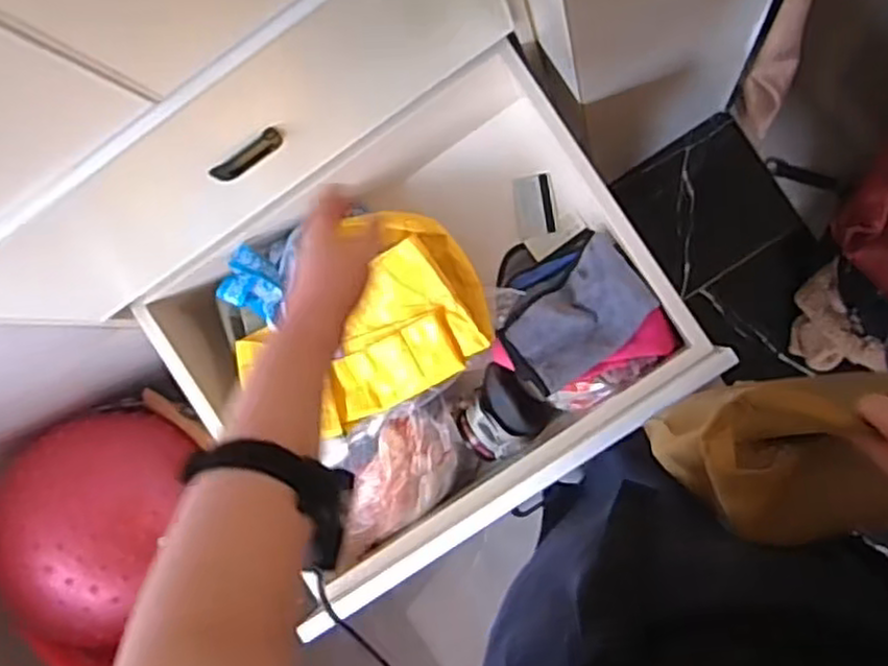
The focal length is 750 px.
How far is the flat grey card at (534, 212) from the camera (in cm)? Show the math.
Edge pixels: (529, 175), (539, 239)
True size ≈ 9.4 cm
Apparent size = sqrt((539 - 529)^2 + (239 - 175)^2) = 65 px
Depth = focal length * true size / apparent size = 750 * 9.4 / 65 = 108.5 cm
